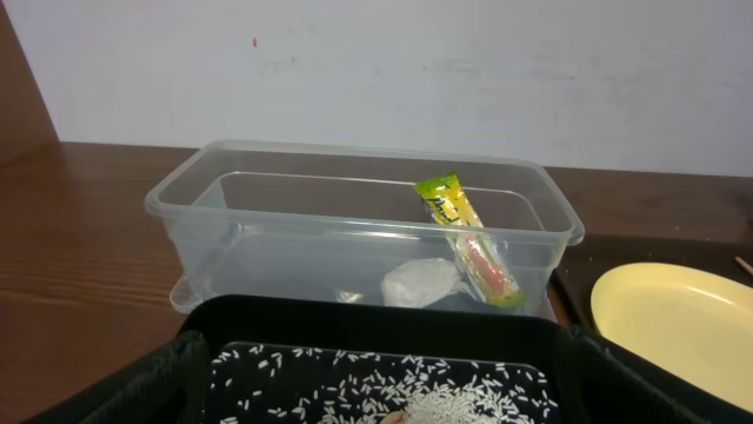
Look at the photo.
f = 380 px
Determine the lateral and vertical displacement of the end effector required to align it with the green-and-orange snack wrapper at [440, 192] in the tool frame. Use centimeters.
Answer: The gripper should go 5.5 centimeters to the right and 6.3 centimeters down.
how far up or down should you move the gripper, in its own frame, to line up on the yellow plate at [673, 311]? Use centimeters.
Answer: The up/down offset of the yellow plate at [673, 311] from the tool axis, in the gripper's frame, is 15.2 centimeters down.
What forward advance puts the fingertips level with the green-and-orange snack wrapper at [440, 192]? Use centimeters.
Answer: I'd say 24.7 centimeters.
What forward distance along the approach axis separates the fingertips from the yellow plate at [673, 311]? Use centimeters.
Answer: Roughly 19.1 centimeters.
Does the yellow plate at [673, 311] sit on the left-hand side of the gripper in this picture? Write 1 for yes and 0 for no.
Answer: 0
